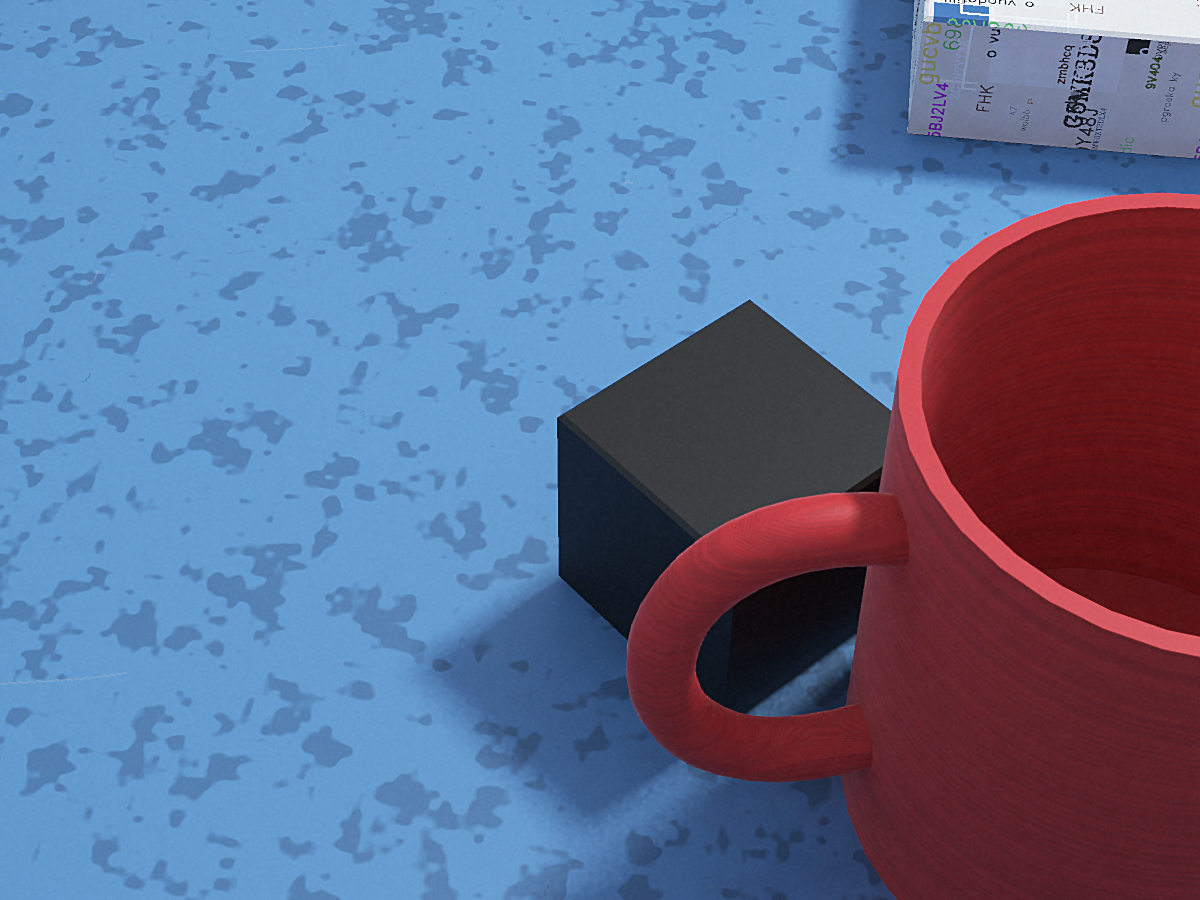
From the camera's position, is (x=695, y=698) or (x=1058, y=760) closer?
(x=1058, y=760)

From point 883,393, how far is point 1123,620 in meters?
0.148

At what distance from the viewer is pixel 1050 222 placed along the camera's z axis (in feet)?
1.031

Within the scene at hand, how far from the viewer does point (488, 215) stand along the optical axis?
1.453 ft

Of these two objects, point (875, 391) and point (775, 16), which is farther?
point (775, 16)

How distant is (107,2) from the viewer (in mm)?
489

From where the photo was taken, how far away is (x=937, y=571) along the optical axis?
0.940ft

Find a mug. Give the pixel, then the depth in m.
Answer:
(961, 636), 0.288 m

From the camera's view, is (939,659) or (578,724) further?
(578,724)

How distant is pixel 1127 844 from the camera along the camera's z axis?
295 millimetres

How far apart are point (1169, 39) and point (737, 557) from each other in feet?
0.644

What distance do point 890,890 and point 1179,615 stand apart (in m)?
0.073

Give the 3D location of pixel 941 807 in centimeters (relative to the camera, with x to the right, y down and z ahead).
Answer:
(4.9, 5.1, 31.4)

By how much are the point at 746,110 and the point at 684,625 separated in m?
0.195

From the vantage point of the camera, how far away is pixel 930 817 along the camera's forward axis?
0.318 meters

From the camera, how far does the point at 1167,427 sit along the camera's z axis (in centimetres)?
35.0

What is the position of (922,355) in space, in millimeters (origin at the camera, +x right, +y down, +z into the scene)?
(43, -13, 296)

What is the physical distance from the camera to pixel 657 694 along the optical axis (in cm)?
30.8
